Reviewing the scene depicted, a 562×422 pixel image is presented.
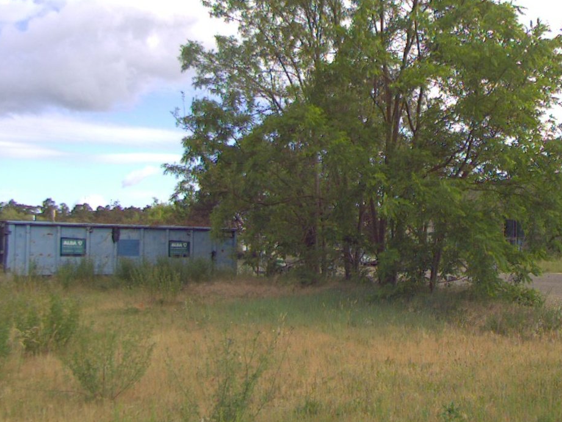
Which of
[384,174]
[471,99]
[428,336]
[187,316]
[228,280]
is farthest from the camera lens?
[228,280]

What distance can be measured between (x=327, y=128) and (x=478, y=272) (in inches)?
197

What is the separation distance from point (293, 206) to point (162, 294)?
4.67 meters

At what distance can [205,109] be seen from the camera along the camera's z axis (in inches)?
575

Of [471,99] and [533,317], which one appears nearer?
[533,317]

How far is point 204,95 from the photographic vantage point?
17.7 m

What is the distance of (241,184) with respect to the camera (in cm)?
1607

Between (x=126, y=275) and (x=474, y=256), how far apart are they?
32.5 ft

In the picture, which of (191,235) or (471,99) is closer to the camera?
(471,99)

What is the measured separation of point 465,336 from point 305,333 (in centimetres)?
243

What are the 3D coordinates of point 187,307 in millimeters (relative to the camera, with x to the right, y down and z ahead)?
(-1739, 1749, 11510)

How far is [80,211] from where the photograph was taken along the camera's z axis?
1922cm

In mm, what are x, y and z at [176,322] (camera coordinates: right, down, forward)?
(-1663, 1730, 9824)

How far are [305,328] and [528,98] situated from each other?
5.68 m

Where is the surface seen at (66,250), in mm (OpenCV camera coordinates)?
(-5643, 1008, 16600)

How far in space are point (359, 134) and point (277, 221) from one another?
5683 millimetres

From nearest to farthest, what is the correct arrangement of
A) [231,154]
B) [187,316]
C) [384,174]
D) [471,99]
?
[471,99] → [187,316] → [384,174] → [231,154]

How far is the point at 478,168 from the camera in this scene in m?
12.3

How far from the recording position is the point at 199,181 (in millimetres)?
16219

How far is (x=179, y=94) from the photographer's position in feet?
65.3

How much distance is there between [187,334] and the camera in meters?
8.60

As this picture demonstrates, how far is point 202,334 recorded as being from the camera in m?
8.82

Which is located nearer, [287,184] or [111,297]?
[111,297]
